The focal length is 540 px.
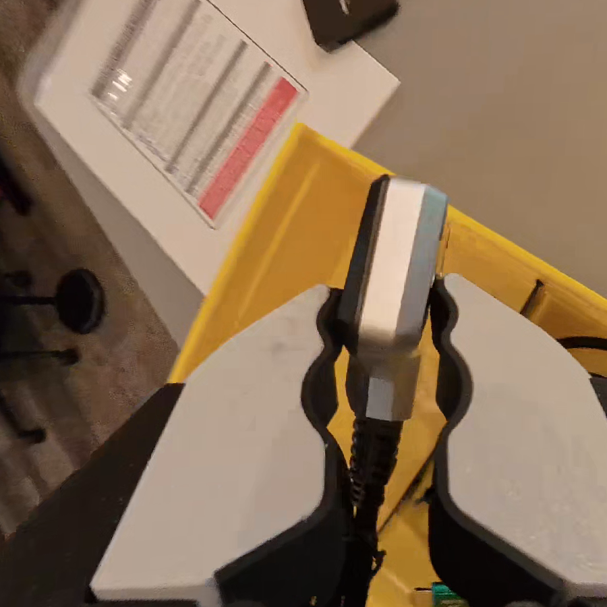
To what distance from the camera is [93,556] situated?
0.07 meters

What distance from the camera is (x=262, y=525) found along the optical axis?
0.07 metres

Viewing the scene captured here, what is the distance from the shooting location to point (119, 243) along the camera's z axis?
1.644ft

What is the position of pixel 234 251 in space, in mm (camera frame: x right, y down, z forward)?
(-33, -26, 300)

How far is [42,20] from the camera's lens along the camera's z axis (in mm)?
2261

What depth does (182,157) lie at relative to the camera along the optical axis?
0.46 metres

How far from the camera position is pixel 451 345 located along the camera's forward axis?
0.10m

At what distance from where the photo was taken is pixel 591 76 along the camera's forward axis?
0.981ft

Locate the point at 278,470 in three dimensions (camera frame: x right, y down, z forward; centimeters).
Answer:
(-0.3, 2.4, 7.7)

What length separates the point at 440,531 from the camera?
0.234 ft

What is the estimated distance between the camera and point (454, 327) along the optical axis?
0.10 m
